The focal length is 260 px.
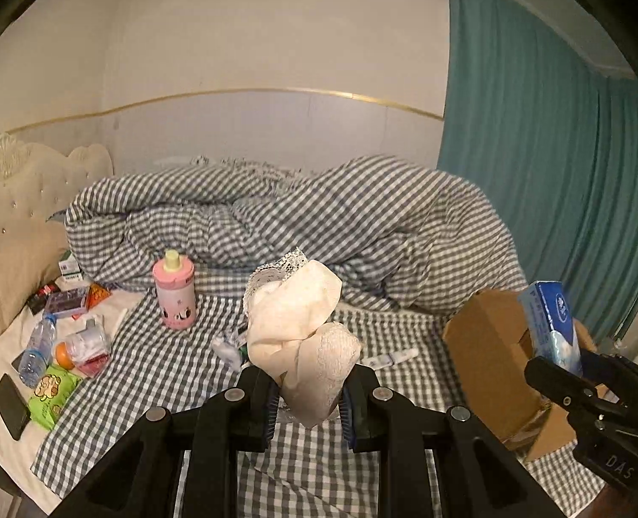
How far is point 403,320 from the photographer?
0.570 metres

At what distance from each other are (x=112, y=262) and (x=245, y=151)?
37.93 inches

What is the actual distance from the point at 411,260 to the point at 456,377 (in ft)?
0.863

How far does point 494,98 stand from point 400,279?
1.485 metres

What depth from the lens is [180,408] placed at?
0.315m

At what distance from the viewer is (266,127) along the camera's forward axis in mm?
1210

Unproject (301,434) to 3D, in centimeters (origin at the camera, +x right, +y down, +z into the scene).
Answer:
(-2.2, 25.0, 31.3)

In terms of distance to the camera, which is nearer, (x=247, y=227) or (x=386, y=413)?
(x=386, y=413)

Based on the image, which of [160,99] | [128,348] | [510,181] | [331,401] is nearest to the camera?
[331,401]

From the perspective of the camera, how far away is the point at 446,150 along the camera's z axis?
129.6 cm

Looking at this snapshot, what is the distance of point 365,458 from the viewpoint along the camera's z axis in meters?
0.286

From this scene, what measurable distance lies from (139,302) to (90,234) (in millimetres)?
208

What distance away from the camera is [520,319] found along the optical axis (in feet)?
1.514

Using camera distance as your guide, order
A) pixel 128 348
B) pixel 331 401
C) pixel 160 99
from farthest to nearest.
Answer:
pixel 160 99, pixel 128 348, pixel 331 401

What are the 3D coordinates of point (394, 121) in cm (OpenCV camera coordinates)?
(39.9, -72.5, 119.6)

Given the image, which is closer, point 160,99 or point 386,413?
point 386,413

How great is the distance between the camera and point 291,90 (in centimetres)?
112.5

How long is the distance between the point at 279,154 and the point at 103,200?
3.169ft

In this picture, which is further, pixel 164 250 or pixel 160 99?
pixel 160 99

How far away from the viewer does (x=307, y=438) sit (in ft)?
1.013

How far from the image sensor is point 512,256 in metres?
0.589

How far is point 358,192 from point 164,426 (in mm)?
507

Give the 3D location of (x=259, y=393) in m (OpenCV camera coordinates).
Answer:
(-0.020, 0.045, 0.079)
